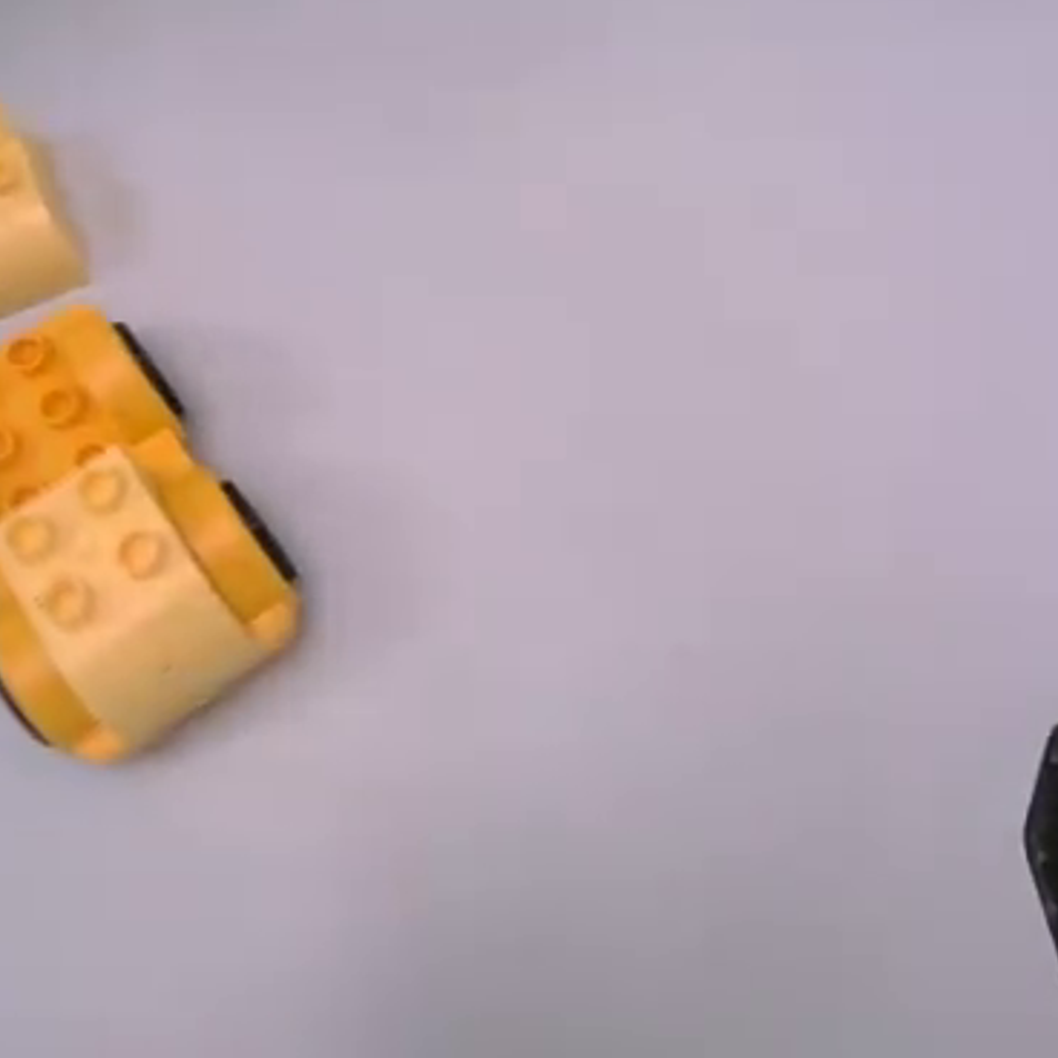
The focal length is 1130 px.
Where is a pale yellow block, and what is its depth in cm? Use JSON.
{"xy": [139, 633], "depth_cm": 21.3}
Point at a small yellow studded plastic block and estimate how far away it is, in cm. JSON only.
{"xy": [4, 254], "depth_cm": 27.2}
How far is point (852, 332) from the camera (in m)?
0.28
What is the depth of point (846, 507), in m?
0.26
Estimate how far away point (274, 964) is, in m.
0.22
